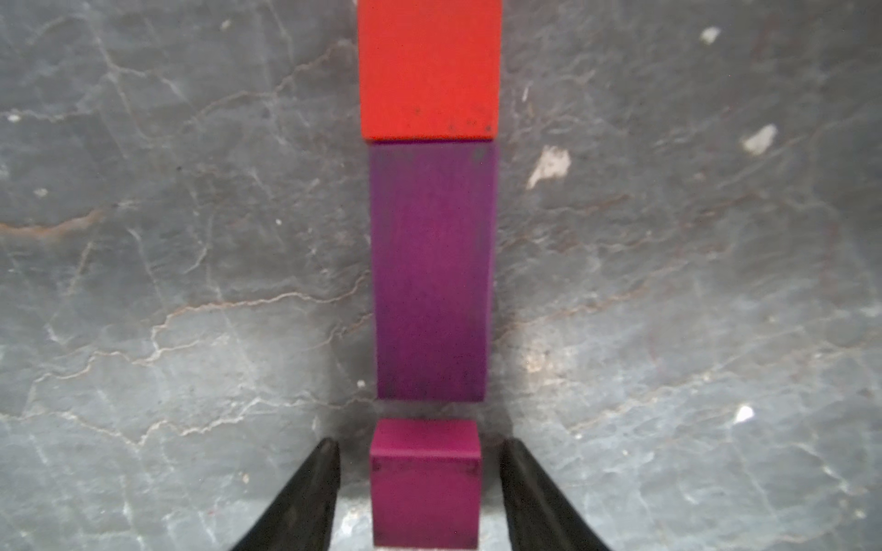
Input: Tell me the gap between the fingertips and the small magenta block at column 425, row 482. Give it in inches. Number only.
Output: 0.6
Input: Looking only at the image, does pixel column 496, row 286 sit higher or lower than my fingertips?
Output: Higher.
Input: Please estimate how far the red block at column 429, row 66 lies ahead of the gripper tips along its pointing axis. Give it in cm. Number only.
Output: 1.1
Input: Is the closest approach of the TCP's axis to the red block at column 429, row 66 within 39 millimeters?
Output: No.
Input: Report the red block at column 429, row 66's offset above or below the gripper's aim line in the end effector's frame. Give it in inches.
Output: 3.8 up
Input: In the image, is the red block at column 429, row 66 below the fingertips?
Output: No.
